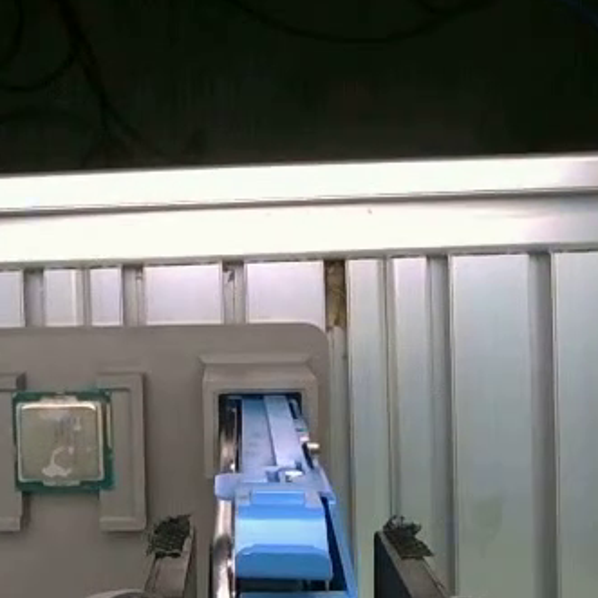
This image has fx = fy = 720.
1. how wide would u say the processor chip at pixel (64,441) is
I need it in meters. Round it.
0.04
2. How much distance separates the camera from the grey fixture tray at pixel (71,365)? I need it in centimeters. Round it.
27
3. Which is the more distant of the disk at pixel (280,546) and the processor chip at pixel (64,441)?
processor chip
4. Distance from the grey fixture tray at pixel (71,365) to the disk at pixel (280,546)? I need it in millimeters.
164
